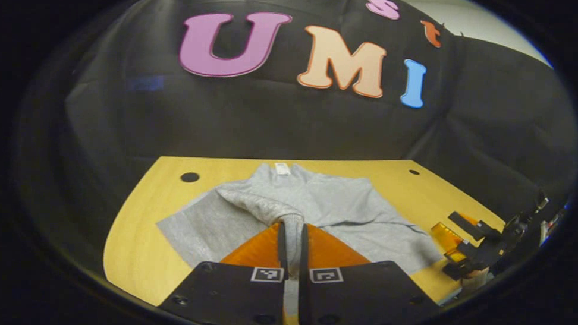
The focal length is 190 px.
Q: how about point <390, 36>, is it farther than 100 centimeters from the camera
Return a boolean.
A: False
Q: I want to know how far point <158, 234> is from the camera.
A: Depth: 27.5 centimeters.
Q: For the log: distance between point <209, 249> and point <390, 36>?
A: About 90.5 centimeters.
